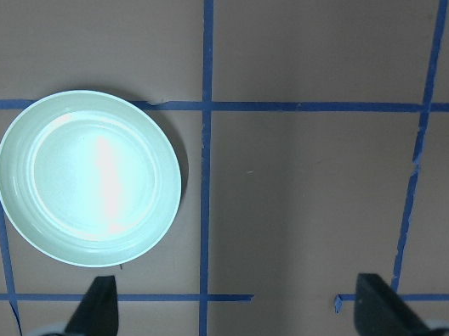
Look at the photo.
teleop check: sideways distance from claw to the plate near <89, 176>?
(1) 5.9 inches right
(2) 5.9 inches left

2

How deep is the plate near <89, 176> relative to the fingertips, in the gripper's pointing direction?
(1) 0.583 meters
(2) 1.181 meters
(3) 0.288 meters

3

